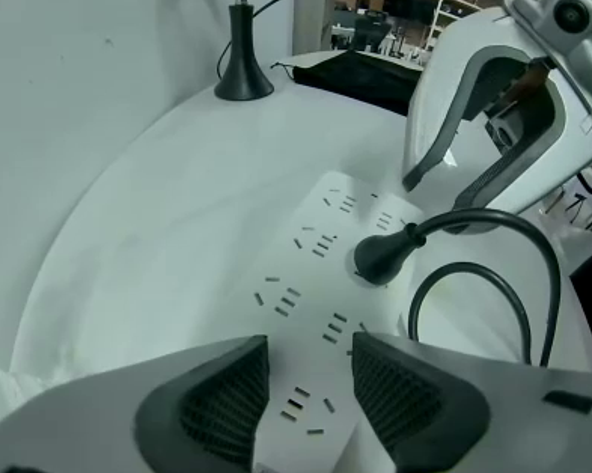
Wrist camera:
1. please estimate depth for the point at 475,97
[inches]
3.7 inches
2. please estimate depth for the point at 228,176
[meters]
0.212 meters
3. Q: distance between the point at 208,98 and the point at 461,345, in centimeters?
43.3 centimeters
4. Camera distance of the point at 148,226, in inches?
6.9 inches
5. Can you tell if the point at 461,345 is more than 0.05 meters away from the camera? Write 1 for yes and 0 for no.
1
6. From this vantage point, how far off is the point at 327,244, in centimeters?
14.1 centimeters
